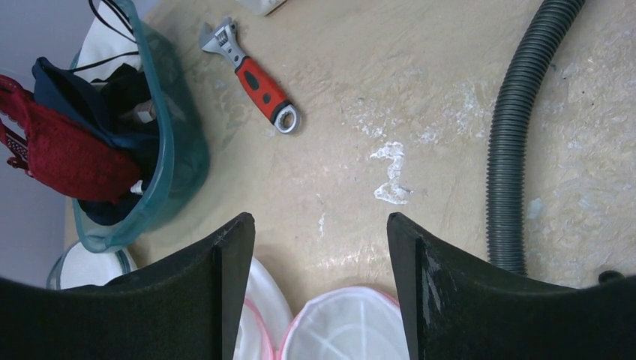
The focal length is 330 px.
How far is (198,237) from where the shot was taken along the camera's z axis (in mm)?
445

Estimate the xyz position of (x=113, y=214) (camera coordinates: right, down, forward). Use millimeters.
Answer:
(-308, 42, 473)

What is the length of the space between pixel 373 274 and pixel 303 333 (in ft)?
0.28

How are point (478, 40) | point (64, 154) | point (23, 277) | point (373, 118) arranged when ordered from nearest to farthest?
point (478, 40), point (373, 118), point (64, 154), point (23, 277)

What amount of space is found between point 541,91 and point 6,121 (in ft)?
2.19

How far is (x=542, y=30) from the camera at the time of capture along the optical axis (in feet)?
0.74

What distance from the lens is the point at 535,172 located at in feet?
0.78

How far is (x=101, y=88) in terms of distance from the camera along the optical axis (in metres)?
0.44

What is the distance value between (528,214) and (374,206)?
124 millimetres

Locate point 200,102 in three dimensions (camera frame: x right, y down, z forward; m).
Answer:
(-0.183, -0.123, 0.481)

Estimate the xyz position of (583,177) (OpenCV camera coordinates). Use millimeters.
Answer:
(179, -6, 222)

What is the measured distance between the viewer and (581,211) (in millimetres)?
221

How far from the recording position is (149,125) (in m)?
0.44

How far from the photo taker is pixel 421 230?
0.377ft

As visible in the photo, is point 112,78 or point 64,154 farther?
point 112,78

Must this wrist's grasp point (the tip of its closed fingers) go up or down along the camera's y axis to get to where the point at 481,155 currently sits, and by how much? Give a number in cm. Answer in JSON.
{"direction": "up", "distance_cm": 3.9}

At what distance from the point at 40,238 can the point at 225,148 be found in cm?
57.7

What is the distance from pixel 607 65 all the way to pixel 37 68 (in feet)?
1.86

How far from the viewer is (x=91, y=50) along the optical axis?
503mm

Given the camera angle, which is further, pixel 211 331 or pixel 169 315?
pixel 211 331

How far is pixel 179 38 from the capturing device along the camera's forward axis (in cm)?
53.2

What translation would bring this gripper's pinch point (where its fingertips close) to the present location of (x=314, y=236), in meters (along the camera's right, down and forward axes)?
(-0.008, 0.038, 0.191)

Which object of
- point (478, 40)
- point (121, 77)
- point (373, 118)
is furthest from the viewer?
point (121, 77)

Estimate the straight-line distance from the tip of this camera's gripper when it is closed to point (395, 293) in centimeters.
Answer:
16.8

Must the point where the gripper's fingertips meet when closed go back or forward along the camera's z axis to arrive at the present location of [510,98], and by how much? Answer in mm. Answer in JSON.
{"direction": "forward", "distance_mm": 79}

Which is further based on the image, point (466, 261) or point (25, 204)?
point (25, 204)

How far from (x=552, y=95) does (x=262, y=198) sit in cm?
29.5
